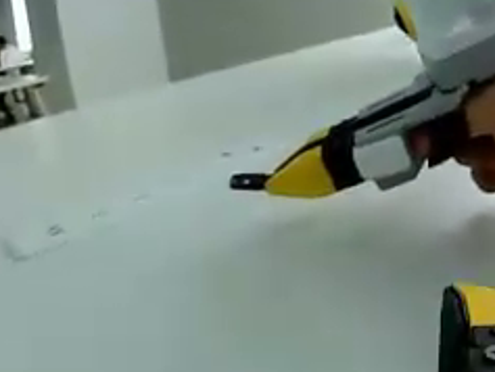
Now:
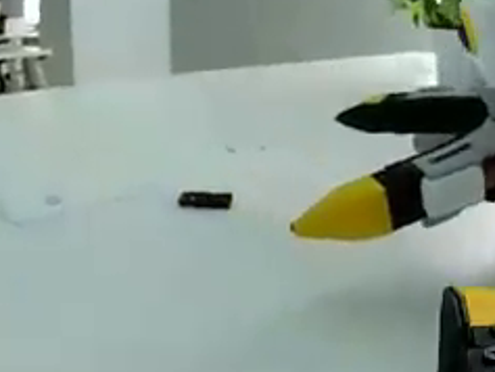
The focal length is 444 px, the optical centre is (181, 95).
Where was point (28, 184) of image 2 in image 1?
[31, 215]
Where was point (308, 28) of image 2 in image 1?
[298, 16]
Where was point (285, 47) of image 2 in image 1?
[278, 38]
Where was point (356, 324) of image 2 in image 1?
[355, 314]
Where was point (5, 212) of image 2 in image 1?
[10, 245]
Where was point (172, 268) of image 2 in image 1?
[172, 280]
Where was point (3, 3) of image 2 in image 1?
out of view
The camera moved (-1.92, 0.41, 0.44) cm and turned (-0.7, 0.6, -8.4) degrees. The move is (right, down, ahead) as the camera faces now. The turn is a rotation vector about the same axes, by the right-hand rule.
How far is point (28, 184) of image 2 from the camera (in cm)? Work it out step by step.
Match in image 1: (31, 215)
Lens distortion: too large to triangulate
Estimated depth: about 39.1 cm
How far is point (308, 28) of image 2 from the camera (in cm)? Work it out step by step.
Match in image 1: (298, 16)
Lens distortion: small
Without the rotation = (298, 16) rotated by (0.7, -0.6, 8.4) degrees = (304, 28)
Parallax in x = 304 - 308 = -4 px, too small to triangulate
Estimated depth: about 280.9 cm
